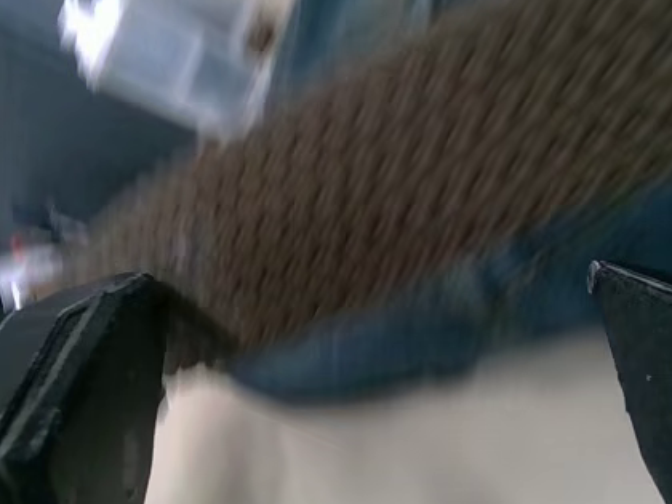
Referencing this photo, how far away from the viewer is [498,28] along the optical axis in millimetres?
86

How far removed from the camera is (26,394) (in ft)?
0.20

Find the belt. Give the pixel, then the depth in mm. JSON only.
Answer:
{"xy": [474, 138], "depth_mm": 86}

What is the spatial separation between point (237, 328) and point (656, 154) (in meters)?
0.07

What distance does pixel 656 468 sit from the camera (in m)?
0.08

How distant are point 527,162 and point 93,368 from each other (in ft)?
0.20

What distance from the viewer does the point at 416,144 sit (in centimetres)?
8.7

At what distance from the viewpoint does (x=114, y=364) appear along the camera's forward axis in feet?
0.23

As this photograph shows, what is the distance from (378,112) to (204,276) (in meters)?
0.04

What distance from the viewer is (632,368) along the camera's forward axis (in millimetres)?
88

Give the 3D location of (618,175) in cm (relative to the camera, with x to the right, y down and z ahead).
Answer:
(3.9, -1.1, 8.7)

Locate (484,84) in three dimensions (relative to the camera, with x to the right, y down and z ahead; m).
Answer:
(0.020, -0.023, 0.085)

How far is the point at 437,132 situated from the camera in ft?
0.28

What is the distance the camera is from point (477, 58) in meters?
0.09
